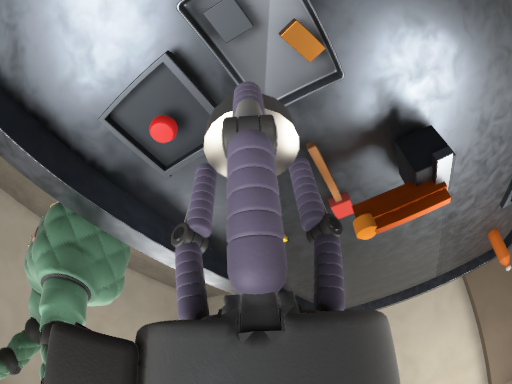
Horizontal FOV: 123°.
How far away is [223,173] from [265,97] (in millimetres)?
54

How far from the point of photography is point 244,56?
0.31m

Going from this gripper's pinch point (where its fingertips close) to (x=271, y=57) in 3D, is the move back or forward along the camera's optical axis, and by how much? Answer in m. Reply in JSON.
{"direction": "forward", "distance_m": 0.183}

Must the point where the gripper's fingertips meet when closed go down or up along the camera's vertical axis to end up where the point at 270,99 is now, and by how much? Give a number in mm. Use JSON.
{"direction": "up", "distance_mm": 33}

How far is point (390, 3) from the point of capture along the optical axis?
0.775 ft

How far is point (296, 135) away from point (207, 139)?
1.96 inches

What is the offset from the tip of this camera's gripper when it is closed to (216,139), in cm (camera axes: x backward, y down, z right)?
(0.5, -0.9, -1.9)

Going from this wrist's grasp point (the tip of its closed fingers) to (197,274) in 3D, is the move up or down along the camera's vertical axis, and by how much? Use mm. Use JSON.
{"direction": "down", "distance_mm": 57}

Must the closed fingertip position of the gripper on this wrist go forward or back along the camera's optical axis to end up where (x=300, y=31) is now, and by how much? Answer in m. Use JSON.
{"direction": "forward", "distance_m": 0.134}

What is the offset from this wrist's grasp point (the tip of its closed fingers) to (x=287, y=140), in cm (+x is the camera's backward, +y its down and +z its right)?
(0.2, -0.9, 2.0)

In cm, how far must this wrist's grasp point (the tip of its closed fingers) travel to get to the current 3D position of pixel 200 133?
30.7

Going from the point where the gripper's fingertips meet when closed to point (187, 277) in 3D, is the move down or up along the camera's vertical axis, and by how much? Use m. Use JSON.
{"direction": "down", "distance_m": 0.058}

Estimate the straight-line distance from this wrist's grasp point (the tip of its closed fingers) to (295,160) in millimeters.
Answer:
30

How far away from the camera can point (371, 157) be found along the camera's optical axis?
478 millimetres

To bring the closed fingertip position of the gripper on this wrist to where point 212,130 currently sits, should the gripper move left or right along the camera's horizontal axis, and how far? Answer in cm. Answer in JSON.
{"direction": "left", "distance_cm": 2.1}

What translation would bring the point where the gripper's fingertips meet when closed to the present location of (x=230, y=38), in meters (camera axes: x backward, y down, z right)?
(-0.138, -0.185, -0.032)

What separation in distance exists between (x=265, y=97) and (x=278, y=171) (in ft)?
0.15

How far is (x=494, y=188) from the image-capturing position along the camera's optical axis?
0.59 meters

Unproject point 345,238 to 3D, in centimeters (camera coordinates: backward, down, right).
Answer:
(-74.7, 15.6, 30.0)

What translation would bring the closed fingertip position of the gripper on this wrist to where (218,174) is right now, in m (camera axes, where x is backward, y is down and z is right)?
(-0.369, -0.018, -0.078)
